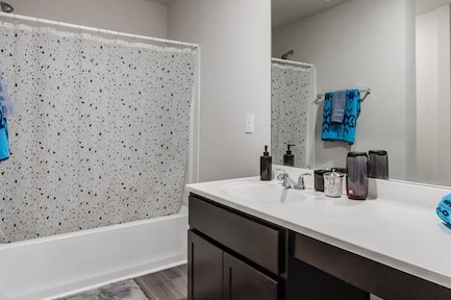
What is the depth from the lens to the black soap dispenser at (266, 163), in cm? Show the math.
Opposite edges: (266, 144), (265, 181)
True span across the view ~ 22.7 cm
Span in pixels = sqrt((266 - 265)**2 + (181 - 144)**2) = 37 px
Focal length ~ 320 px
Distance = focal length * true span / span in pixels = 320 * 22.7 / 37 = 196.3 cm
